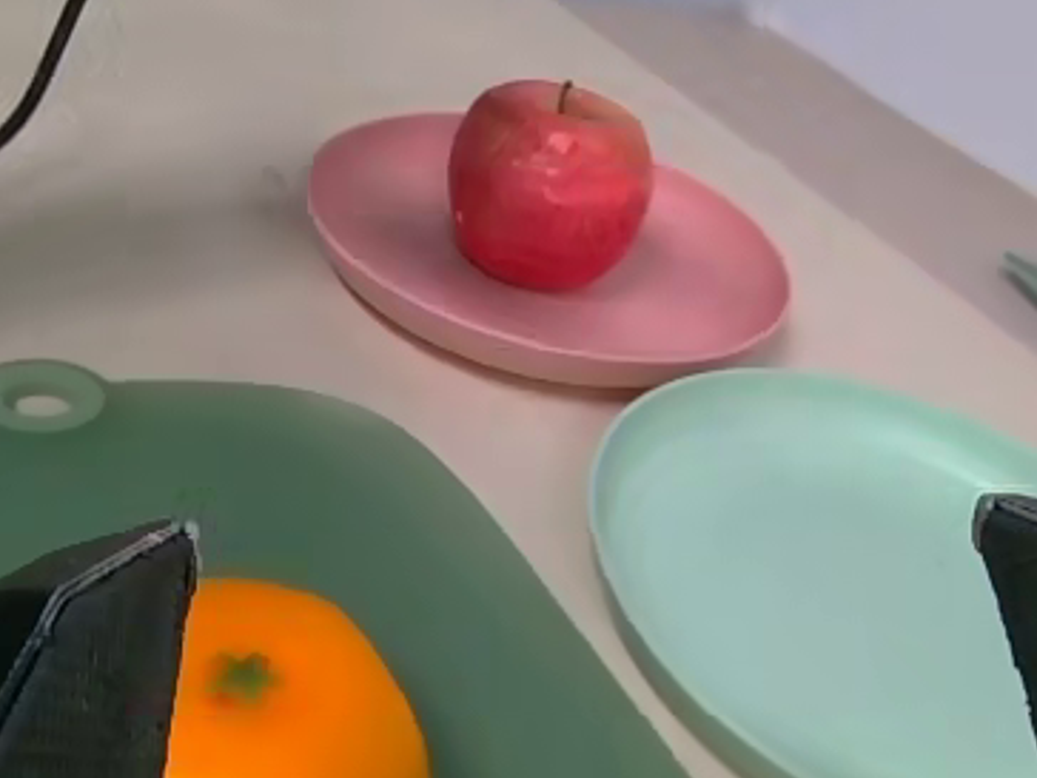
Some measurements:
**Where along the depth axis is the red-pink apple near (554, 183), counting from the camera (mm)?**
About 404 mm

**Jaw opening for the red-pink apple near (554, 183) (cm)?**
About 7.7 cm

